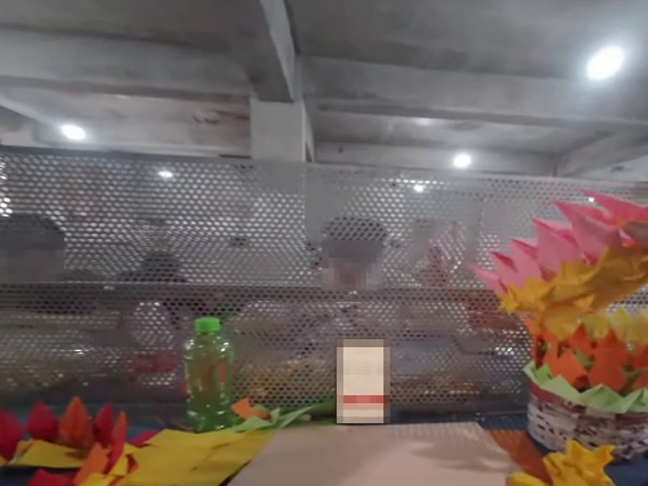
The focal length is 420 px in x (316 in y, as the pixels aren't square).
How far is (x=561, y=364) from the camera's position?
1.425 ft

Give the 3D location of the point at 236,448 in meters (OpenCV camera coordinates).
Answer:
(-0.113, 0.346, 0.503)

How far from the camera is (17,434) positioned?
0.510m

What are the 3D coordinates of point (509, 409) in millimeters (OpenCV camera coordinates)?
(309, 365, 607)

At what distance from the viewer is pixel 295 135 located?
177.90 inches

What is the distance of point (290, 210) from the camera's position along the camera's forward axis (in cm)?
476.9

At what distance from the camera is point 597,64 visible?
3.879 metres

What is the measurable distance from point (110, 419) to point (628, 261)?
0.622 metres

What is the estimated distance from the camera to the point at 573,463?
1.257 ft

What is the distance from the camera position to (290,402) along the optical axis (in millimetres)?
631

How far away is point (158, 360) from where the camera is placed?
0.786 meters

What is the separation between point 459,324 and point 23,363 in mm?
1223

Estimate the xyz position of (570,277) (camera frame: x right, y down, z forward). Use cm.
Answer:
(21.5, 3.8, 33.7)

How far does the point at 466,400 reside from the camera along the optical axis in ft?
2.110
